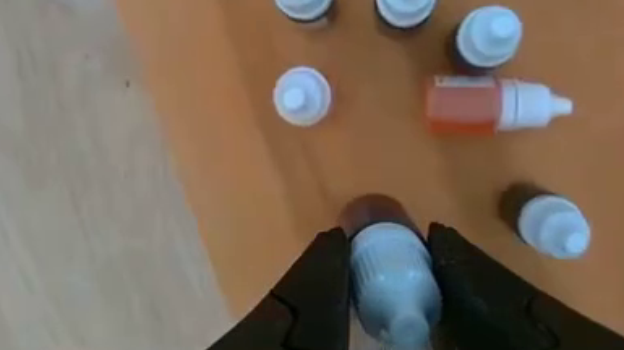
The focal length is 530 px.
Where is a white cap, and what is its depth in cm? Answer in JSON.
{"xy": [303, 89], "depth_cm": 15.5}
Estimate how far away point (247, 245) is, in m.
0.194
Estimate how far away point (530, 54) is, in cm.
17.8
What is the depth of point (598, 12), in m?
0.174
